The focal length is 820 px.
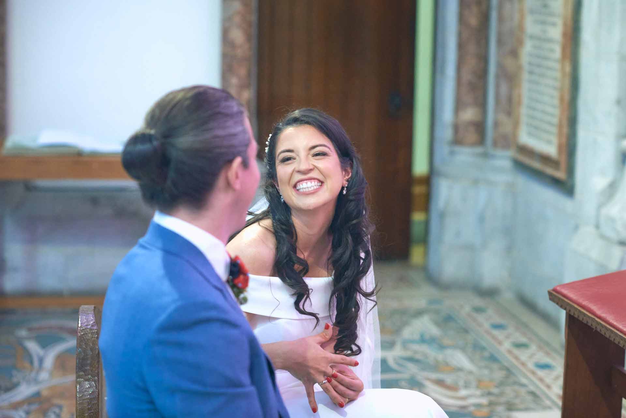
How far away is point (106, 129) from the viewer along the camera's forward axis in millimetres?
6008

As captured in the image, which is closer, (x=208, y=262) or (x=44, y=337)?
(x=208, y=262)

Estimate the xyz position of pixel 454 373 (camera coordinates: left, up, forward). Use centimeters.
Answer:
(-78, -91, 451)

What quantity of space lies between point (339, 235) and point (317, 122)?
1.27ft

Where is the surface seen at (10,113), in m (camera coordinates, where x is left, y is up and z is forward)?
(2.18, 0.69, 5.92)

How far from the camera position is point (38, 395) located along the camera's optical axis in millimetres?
4141

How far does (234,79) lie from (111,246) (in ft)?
4.91

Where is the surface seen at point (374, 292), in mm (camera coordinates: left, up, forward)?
(-207, -280, 2766)

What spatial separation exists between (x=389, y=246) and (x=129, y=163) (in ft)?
17.9

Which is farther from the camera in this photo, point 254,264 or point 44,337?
point 44,337

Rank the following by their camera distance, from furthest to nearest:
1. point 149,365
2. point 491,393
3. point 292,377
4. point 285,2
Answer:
point 285,2 → point 491,393 → point 292,377 → point 149,365

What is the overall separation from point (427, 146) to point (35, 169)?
149 inches

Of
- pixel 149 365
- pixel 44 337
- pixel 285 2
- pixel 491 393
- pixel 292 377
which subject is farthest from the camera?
pixel 285 2

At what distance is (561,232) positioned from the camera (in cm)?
527

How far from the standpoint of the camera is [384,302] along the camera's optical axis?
5.82m

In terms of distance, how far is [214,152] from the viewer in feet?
5.09

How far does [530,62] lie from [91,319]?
4530 millimetres

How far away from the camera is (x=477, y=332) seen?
523 centimetres

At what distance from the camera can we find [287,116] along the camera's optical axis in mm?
2730

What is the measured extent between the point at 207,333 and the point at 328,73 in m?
5.29

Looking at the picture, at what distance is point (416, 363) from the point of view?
465 centimetres

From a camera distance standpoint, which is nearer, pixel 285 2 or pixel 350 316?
pixel 350 316

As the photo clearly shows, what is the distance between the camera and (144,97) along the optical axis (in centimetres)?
602
